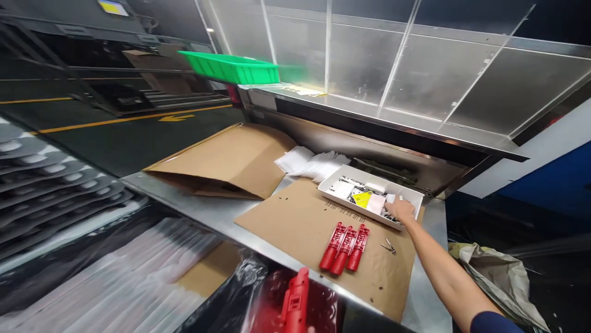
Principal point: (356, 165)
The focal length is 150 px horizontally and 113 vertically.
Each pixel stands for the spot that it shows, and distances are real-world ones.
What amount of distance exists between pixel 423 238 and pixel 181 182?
32.48 inches

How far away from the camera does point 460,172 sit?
62.0 centimetres

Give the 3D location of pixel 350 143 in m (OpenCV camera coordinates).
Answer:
(-0.027, -0.142, 0.726)

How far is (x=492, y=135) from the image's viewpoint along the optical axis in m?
0.450

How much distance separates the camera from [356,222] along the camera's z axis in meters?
0.538

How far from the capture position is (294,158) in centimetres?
74.1

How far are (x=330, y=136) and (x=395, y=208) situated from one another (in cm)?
52.2

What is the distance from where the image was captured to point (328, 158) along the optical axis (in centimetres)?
74.7

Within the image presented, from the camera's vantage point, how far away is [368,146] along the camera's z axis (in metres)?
0.705

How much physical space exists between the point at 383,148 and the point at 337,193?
33.6 cm

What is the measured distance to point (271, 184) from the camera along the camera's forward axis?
0.597 metres

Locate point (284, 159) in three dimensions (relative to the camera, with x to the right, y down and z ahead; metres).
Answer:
(-0.338, -0.037, 0.710)

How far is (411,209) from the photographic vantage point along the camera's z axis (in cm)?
49.0

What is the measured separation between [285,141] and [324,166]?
288 millimetres

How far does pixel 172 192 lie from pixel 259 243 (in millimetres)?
416

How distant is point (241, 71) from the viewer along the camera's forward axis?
1.483 ft

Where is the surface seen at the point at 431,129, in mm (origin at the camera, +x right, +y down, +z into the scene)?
(241, -150, 478)

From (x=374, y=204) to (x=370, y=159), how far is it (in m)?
0.286
